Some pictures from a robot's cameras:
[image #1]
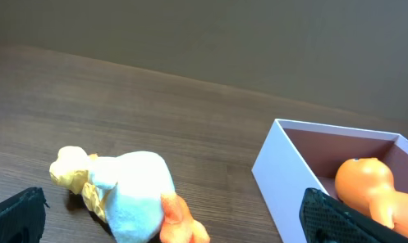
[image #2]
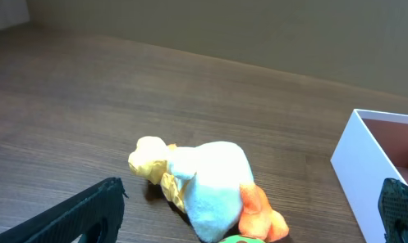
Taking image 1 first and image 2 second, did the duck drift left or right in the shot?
right
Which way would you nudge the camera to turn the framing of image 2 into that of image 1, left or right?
right
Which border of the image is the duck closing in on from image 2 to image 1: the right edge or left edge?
left edge
